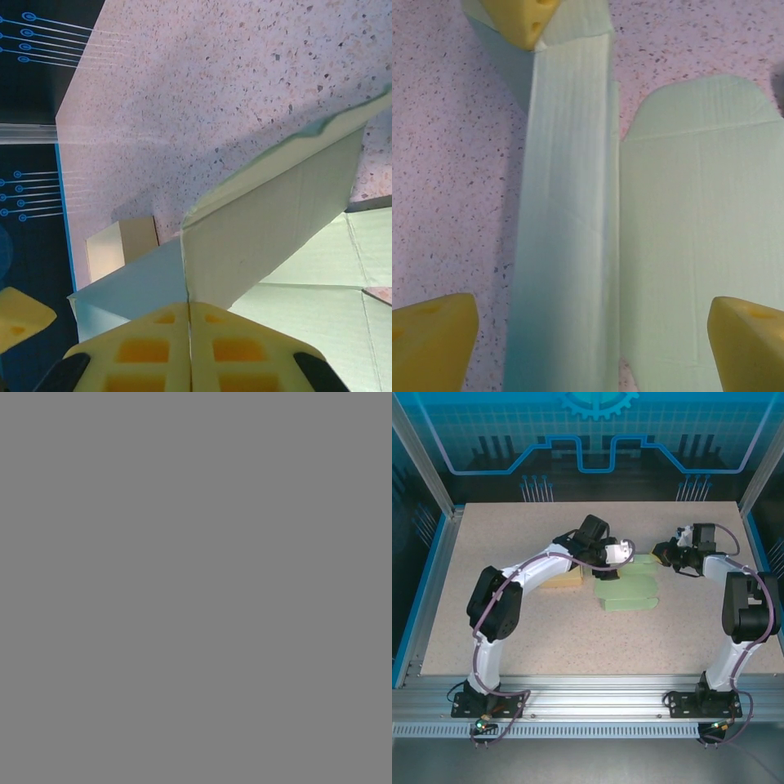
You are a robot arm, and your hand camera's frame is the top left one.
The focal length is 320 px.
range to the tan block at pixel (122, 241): 0.318m.
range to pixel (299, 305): 0.187m.
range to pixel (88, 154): 0.540m.
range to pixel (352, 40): 0.149m.
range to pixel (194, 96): 0.260m.
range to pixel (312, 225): 0.144m.
